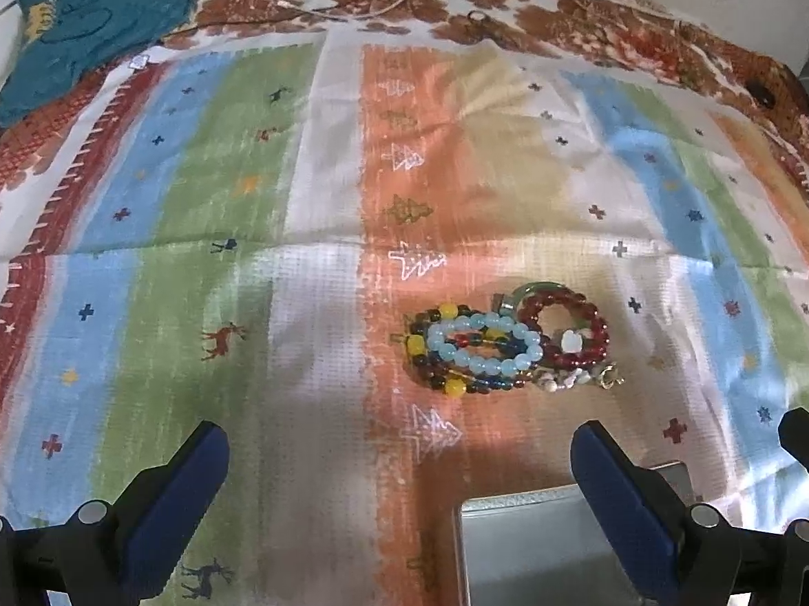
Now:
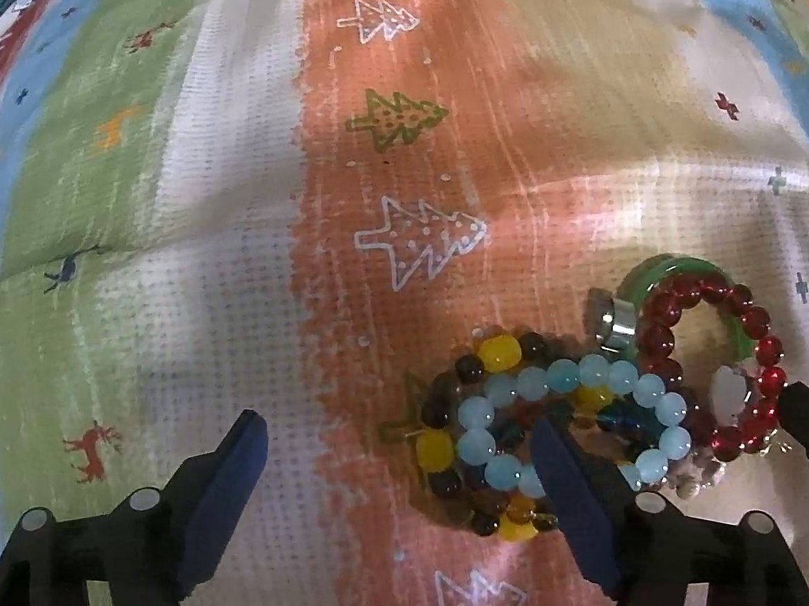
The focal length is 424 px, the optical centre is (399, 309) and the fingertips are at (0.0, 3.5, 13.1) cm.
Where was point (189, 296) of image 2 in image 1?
[305, 267]
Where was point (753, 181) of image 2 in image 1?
[601, 249]
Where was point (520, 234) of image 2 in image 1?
[461, 262]
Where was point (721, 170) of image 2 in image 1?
[576, 243]
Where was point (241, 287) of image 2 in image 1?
[332, 267]
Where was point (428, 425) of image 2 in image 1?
[412, 334]
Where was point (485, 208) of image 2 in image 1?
[446, 250]
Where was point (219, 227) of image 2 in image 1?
[323, 240]
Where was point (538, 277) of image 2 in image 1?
[468, 283]
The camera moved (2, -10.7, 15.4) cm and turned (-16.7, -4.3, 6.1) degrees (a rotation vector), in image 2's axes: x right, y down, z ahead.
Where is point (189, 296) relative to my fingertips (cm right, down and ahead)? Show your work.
In image 1: (305, 267)
Lens distortion: large, but it mostly cancels out here
Corrected for the turn = (305, 267) rotated by (16.7, 4.3, -6.1) degrees = (322, 146)
Shift in y = 146 - 296 = -150 px
Pixels from centre = 146 - 309 = -163 px
Depth = (focal length * move down - pixels from centre * move ahead) / shift = (424 * (-10.7) - (-163) * 15.4) / (-150) = (-4536.8 - (-2510.2)) / (-150) = -2026.6 / (-150) = 13.5 cm
Right of the camera ~ -7.3 cm
Down from the camera ~ -0.4 cm
Offset = (right, down, depth) - fingertips = (-7.3, -0.4, 13.5) - (0.0, 3.5, 13.1) = (-7.3, -3.9, 0.4) cm
Between the fingers? no
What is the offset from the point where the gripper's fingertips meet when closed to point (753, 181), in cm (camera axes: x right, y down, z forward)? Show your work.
In image 1: (601, 249)
Lens distortion: too large to triangulate
Depth ~ 14.6 cm
Right of the camera ~ 17.3 cm
Down from the camera ~ -6.2 cm
Offset = (right, down, depth) - fingertips = (17.3, -6.2, 14.6) - (0.0, 3.5, 13.1) = (17.3, -9.7, 1.5) cm
Between the fingers? no
